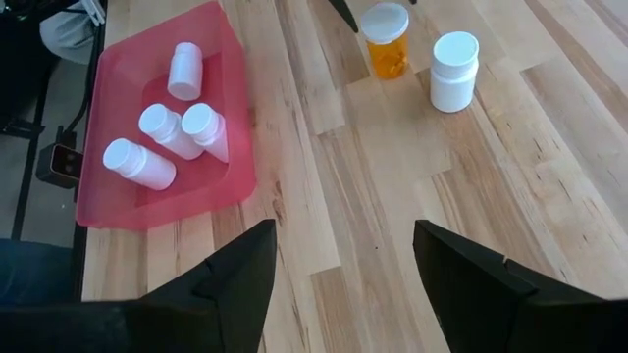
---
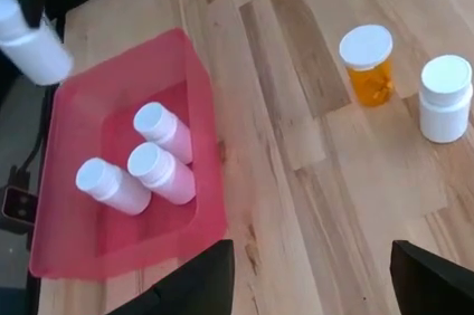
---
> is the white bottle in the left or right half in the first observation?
Right.
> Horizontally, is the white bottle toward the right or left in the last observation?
Right.
